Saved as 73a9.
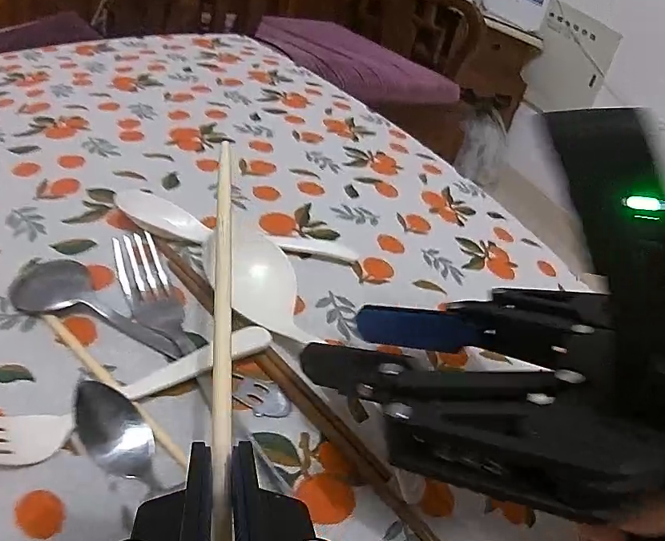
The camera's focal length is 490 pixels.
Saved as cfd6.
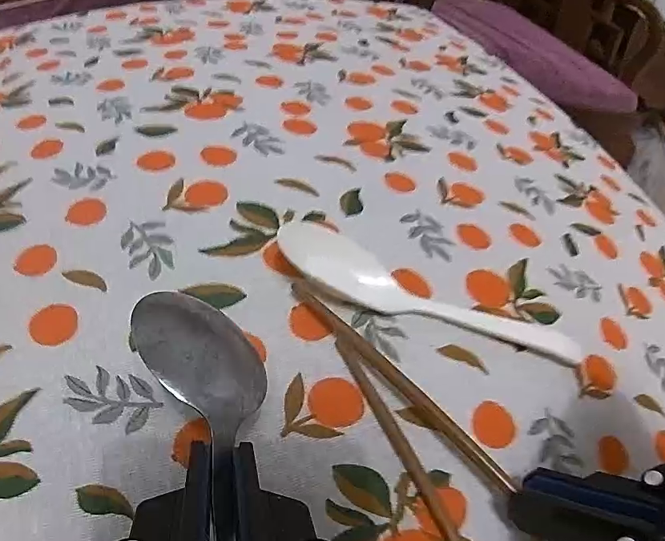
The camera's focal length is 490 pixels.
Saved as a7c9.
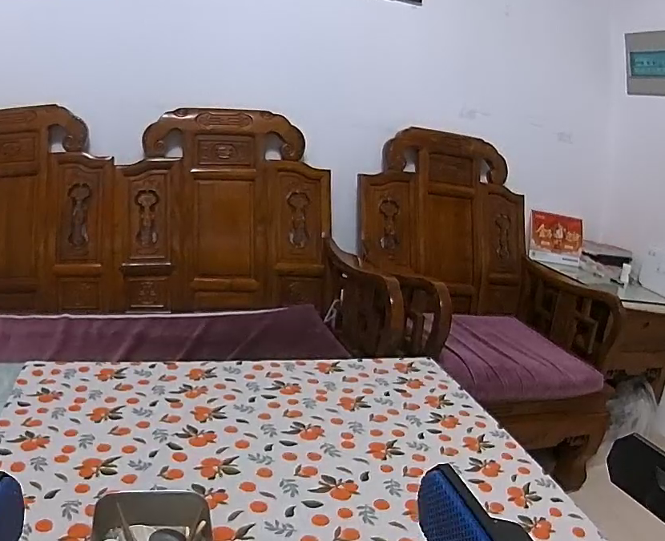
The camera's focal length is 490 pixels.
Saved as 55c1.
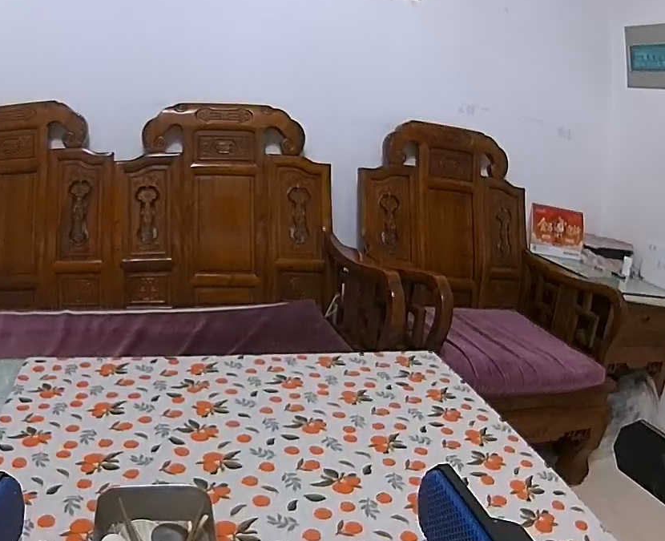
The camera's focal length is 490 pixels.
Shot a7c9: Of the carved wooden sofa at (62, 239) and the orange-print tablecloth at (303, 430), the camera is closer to the orange-print tablecloth.
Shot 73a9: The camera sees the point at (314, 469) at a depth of twenty-one centimetres.
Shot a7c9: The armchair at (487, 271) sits one hundred eighty-three centimetres from the camera.
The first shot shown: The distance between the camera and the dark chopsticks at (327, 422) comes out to twenty-two centimetres.
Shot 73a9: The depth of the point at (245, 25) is seventy-eight centimetres.
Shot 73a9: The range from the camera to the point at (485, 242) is forty-one centimetres.
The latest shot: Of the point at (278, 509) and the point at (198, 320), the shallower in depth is the point at (278, 509).
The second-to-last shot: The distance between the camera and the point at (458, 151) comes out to one hundred seventy-eight centimetres.
